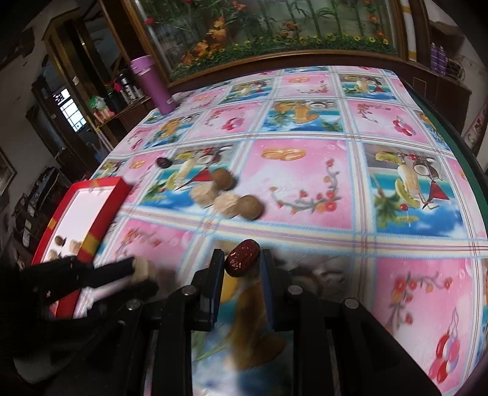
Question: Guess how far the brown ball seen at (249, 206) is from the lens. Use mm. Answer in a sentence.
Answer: Relative to the camera, the brown ball seen at (249, 206) sits at a depth of 161 mm.

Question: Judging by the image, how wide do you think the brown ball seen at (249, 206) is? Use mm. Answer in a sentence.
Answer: Measured across, the brown ball seen at (249, 206) comes to 23 mm.

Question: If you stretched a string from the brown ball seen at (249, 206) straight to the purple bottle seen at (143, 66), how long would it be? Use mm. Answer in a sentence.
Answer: Measured in 3D, the distance from the brown ball seen at (249, 206) to the purple bottle seen at (143, 66) is 542 mm.

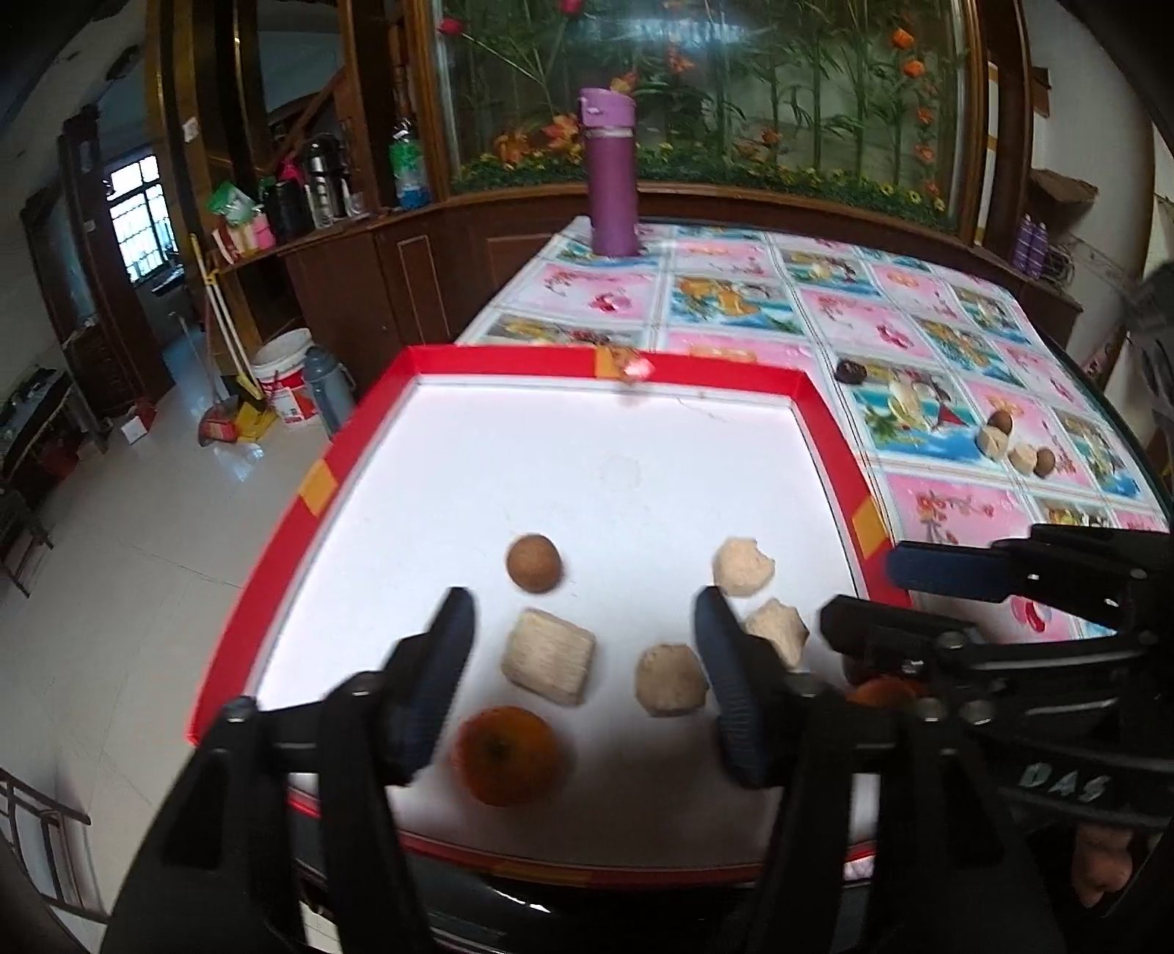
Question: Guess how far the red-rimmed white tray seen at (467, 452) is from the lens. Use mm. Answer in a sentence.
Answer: Relative to the camera, the red-rimmed white tray seen at (467, 452) sits at a depth of 240 mm.

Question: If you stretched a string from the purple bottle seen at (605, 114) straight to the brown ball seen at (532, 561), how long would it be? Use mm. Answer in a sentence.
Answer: Measured in 3D, the distance from the purple bottle seen at (605, 114) to the brown ball seen at (532, 561) is 501 mm.

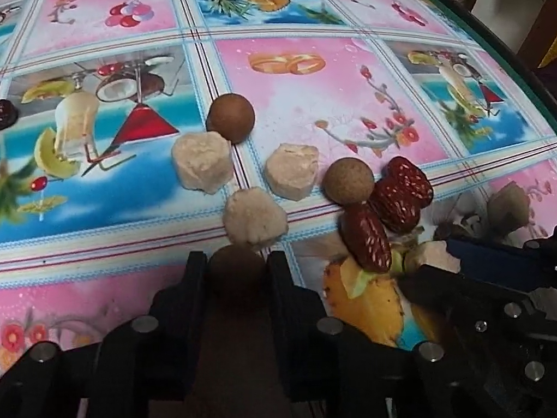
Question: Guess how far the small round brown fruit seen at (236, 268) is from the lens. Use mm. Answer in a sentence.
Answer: Relative to the camera, the small round brown fruit seen at (236, 268) sits at a depth of 111 mm.

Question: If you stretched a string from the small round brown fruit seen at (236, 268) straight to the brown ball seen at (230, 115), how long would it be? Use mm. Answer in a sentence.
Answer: Measured in 3D, the distance from the small round brown fruit seen at (236, 268) to the brown ball seen at (230, 115) is 71 mm.

